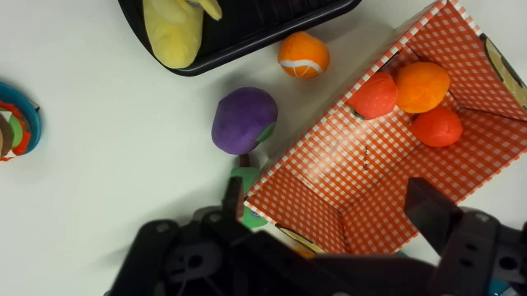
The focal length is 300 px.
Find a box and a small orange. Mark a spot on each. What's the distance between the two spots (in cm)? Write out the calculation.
Box: at (328, 190), depth ~ 41.5 cm
Small orange: at (302, 54), depth ~ 30.7 cm
Difference across the image ~ 16.1 cm
Depth difference = 41.5 - 30.7 = 10.8 cm
Straight-line distance = sqrt(difference across the image**2 + depth difference**2) = sqrt(16.1**2 + 10.8**2) = 19.4 cm
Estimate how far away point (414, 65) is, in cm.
32.9
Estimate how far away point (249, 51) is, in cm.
33.2
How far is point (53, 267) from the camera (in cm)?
47.9
